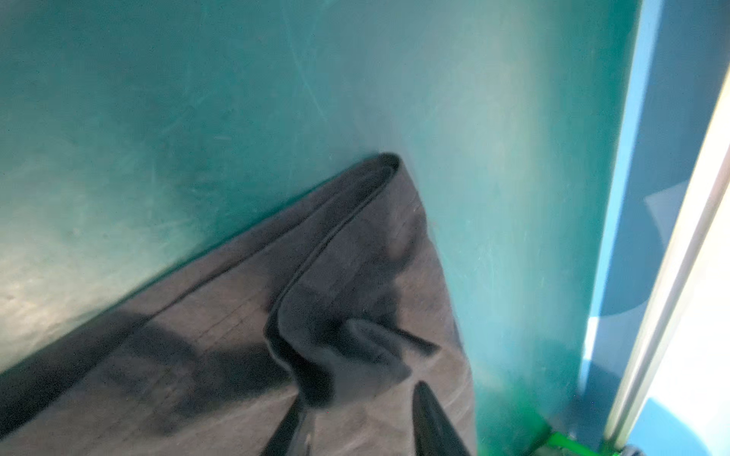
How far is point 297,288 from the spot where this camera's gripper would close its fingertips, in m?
0.046

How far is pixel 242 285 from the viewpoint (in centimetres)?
10.5

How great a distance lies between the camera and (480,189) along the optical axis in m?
0.174

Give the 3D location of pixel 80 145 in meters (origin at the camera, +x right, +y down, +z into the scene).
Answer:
(-0.081, -0.025, 0.073)

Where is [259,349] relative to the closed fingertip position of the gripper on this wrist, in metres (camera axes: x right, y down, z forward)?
(-0.046, -0.003, 0.023)

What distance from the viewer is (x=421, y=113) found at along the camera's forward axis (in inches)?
5.14

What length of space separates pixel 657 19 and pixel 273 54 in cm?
30.3

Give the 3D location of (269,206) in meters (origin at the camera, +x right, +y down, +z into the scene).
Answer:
(-0.038, -0.012, 0.106)

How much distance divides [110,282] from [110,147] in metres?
0.042

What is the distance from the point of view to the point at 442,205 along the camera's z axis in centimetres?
16.0

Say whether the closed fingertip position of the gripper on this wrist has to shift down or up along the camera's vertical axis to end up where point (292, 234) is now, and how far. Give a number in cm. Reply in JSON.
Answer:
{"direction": "up", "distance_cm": 5.2}

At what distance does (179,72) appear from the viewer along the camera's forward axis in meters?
0.080

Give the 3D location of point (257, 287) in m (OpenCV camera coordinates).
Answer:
(-0.044, 0.020, 0.108)

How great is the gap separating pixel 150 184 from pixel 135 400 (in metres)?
0.075

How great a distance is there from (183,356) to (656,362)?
48.8 centimetres

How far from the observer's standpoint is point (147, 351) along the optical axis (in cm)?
9.5

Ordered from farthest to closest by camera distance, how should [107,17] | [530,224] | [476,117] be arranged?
[530,224] > [476,117] > [107,17]

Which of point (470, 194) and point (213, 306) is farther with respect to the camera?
point (470, 194)

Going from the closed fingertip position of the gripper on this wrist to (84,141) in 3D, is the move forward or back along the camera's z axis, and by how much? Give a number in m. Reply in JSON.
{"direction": "back", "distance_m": 0.020}

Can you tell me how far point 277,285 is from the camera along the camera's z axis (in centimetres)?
11.2

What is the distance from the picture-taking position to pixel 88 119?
0.239 feet

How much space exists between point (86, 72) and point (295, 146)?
60mm

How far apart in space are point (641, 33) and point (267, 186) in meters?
0.320

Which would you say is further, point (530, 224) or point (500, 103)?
point (530, 224)

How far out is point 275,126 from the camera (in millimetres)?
98

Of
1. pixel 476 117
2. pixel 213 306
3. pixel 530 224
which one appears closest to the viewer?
pixel 213 306
